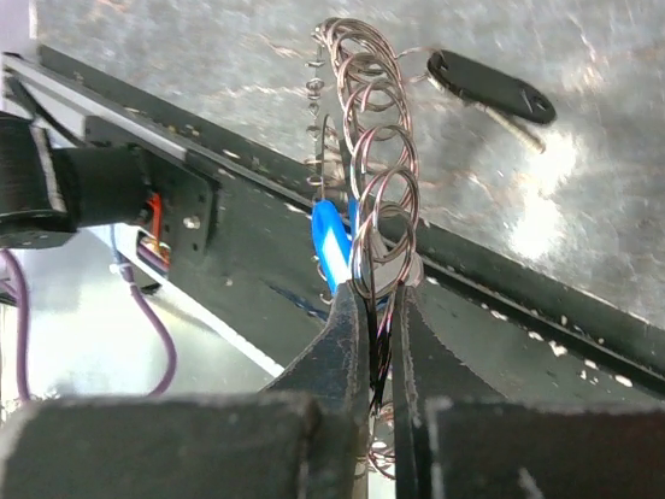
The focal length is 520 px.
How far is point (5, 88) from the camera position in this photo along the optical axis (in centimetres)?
64.1

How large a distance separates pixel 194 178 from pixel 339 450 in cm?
37.9

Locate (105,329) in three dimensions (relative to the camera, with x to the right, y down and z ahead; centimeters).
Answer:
(-23.0, 8.2, 56.1)

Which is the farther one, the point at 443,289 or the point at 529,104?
the point at 443,289

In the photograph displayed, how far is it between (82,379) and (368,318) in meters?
0.59

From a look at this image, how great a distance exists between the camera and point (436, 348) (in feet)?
0.32

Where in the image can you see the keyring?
[368, 177]

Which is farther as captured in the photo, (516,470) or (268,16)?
(268,16)

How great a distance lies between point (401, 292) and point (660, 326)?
145 millimetres

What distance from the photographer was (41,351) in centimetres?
69.1

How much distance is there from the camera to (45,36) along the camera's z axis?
0.56 metres

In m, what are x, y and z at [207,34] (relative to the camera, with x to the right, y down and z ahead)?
(-0.089, -0.155, 0.382)

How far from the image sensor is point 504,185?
0.811ft

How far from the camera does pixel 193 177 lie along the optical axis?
0.40 metres

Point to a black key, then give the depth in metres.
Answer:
(490, 88), 0.242 metres

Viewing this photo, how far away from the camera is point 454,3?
24.9cm

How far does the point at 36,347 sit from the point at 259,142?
50.7 centimetres

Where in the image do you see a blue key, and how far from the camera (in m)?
(329, 245), 0.155 m

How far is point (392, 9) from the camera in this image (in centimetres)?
27.4

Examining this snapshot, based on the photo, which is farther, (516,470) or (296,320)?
(296,320)
